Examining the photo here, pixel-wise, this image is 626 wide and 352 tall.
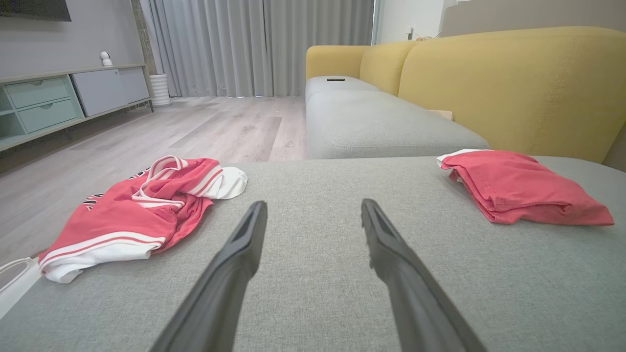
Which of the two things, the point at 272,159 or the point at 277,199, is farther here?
the point at 272,159

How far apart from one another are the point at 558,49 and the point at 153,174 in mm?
1011

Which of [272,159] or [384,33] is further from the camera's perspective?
[384,33]

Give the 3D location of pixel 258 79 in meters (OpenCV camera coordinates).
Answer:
(-0.843, -1.649, 3.676)

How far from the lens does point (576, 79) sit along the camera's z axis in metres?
0.586

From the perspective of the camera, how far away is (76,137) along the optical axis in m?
1.903

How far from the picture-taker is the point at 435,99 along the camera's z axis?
46.59 inches

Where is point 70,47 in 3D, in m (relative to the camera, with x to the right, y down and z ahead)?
(-2.209, -1.264, 2.027)

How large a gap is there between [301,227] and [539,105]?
802 mm

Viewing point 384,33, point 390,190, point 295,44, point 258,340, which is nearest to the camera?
point 258,340

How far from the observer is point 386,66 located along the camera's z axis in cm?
186.2

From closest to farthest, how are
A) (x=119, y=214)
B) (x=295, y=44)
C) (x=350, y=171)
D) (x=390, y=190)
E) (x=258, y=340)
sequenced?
(x=258, y=340), (x=119, y=214), (x=390, y=190), (x=350, y=171), (x=295, y=44)

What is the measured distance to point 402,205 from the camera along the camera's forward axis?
1.115 feet

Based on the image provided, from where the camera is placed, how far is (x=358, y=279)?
24.0cm

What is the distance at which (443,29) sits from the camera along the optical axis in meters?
1.637

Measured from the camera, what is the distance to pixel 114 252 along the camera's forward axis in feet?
0.823

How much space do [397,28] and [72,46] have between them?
315.2 centimetres

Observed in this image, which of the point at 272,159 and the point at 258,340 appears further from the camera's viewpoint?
the point at 272,159

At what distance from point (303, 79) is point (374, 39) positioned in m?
1.159

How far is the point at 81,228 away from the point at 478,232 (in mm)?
481

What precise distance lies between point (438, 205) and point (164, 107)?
3546 mm

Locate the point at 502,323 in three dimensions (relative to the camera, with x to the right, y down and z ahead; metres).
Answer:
(0.168, 0.123, 0.203)

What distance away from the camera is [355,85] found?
5.947 ft
